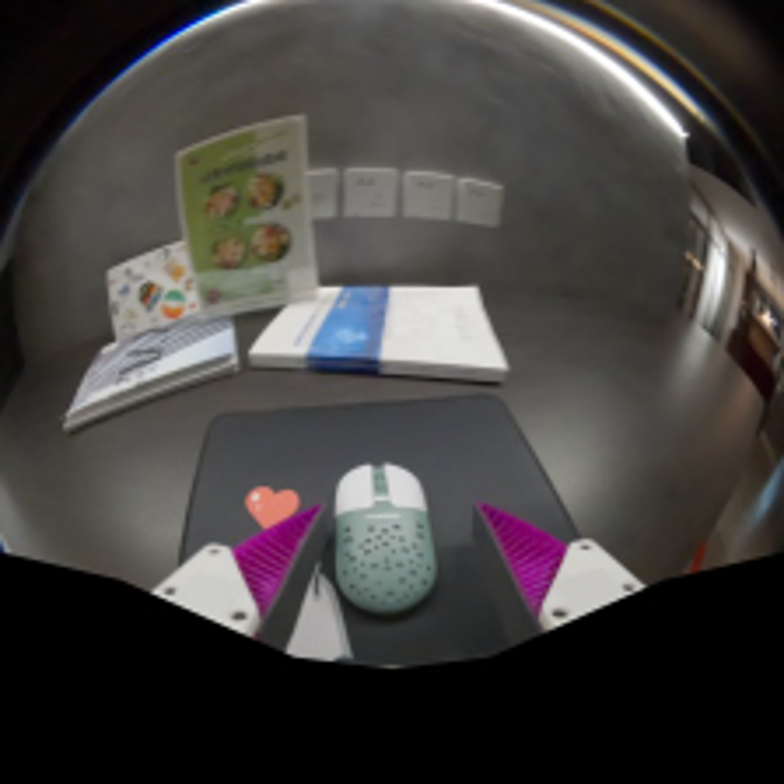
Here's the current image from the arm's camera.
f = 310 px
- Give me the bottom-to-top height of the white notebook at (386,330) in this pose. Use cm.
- 3.7 cm
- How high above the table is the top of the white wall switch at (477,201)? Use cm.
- 22.9 cm
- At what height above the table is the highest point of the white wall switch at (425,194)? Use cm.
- 23.0 cm
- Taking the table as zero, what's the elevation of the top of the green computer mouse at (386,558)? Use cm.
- 3.7 cm
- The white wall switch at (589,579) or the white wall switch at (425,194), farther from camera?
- the white wall switch at (425,194)
